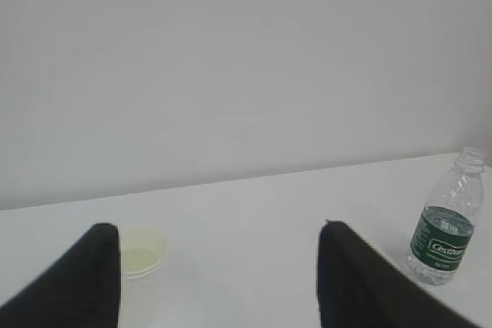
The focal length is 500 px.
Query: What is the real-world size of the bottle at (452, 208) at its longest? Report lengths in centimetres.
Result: 17.3 centimetres
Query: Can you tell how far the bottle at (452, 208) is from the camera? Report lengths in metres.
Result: 0.588 metres
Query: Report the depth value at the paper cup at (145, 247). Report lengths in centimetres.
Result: 53.5 centimetres
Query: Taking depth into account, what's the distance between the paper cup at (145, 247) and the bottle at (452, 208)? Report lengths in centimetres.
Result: 35.5 centimetres
